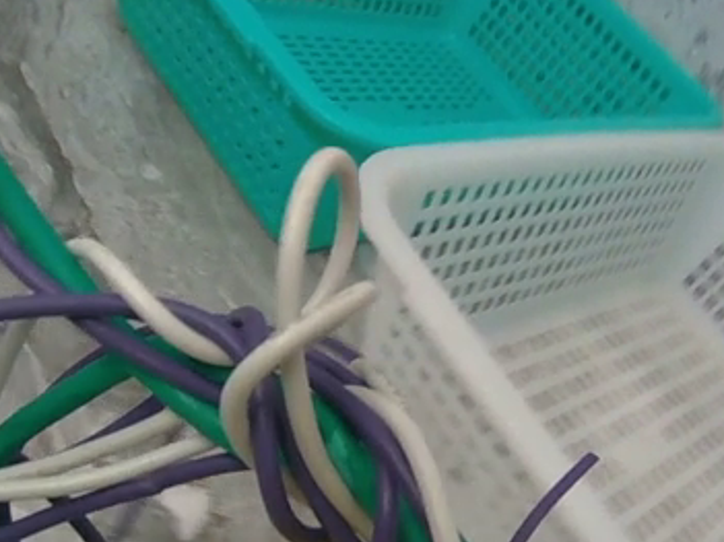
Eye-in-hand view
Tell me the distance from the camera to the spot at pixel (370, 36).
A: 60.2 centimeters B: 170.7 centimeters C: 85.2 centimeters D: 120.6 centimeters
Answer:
A: 60.2 centimeters
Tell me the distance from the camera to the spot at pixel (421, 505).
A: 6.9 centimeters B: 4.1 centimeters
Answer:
A: 6.9 centimeters
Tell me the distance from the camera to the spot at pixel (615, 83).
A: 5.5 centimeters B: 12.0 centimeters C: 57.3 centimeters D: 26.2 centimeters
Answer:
C: 57.3 centimeters
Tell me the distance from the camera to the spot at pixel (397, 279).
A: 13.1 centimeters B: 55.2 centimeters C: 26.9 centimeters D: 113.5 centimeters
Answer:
C: 26.9 centimeters
